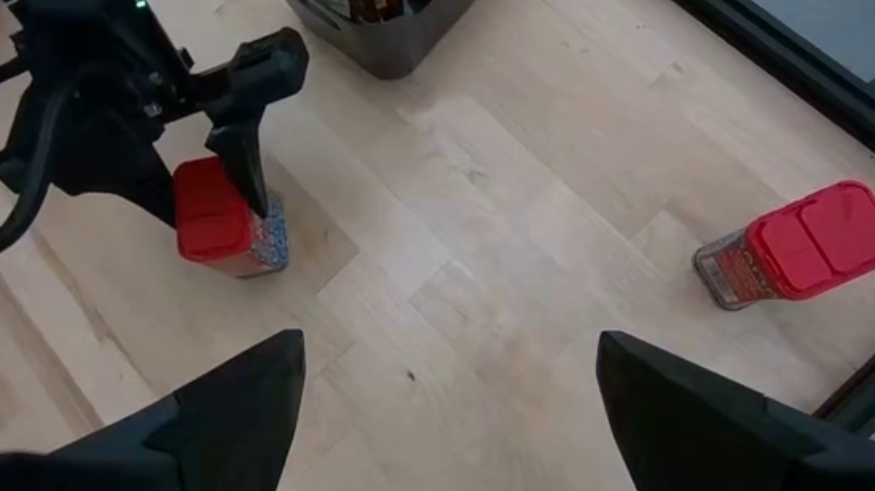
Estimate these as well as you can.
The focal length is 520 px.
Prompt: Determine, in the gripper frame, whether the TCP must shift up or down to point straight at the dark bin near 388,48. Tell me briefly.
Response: Move the gripper up.

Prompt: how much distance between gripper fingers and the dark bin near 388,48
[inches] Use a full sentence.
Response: Measured at the fingertips, my distance to the dark bin near 388,48 is 11.8 in.

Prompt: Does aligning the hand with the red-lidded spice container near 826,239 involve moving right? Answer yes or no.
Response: yes

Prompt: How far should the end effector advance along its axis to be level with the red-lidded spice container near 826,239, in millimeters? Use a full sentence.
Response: For the fingertips to be even with the red-lidded spice container near 826,239, the arm must advance 157 mm.

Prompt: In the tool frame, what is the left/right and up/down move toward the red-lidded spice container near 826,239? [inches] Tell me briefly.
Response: It's 8.3 in to the right and 1.1 in down.

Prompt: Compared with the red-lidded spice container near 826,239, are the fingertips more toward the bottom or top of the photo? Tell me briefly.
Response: The fingertips are closer to the bottom edge than the red-lidded spice container near 826,239.

